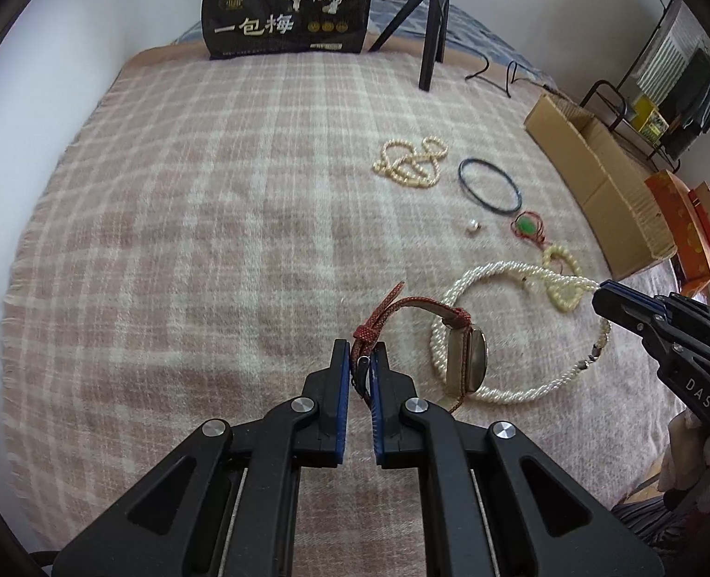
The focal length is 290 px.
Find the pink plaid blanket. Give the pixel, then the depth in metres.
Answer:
(193,239), 0.174 metres

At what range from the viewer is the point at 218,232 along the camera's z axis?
0.18 metres

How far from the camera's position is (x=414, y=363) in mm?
168

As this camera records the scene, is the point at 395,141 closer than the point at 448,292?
No

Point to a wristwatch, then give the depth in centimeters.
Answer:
[469, 357], 11.3 centimeters

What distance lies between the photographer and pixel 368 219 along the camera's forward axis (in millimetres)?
200

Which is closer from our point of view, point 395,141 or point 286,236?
point 286,236

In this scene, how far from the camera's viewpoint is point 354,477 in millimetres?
139

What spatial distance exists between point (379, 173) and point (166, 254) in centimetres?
17.6

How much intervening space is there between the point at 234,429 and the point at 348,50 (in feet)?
1.50

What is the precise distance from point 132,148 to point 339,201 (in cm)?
22.6

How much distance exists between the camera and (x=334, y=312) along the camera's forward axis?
0.566 ft

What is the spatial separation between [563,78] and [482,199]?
217.2 centimetres

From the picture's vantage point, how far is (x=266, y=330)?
6.38 inches

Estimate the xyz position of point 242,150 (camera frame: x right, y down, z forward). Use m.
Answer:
(-0.096, -0.117, 0.210)

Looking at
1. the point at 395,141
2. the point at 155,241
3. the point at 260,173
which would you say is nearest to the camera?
the point at 155,241

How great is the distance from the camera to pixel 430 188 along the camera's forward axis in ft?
0.73

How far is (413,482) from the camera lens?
0.14m

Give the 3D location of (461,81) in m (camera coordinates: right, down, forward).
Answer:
(0.160, -0.309, 0.325)
